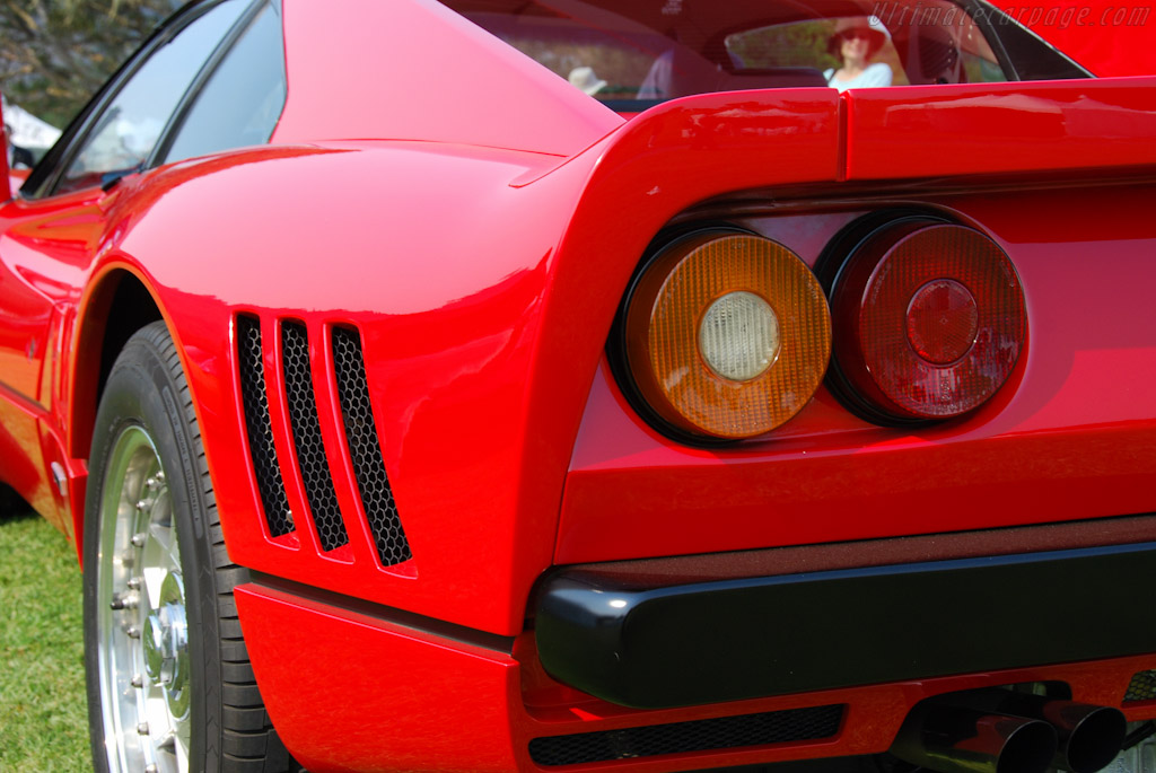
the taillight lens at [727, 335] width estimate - 14 centimeters
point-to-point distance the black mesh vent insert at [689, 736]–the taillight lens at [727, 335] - 32 centimeters
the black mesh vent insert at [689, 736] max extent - 24 centimeters
